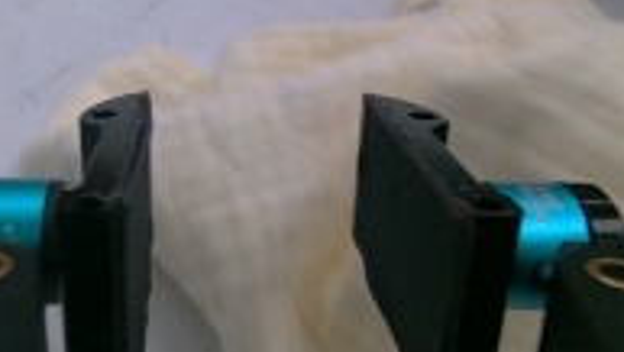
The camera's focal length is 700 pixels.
From where this photo was taken, how far away is point (518, 211)?
Answer:
about 3.1 inches
Tell me whether point (56, 56) is closer to the camera than point (593, 340). True or false?
Answer:
false
Find the real distance, not the image one, between point (518, 211) and point (580, 347).
Answer:
about 0.6 inches
camera to point (431, 285) distance pls
Answer:
about 3.3 inches
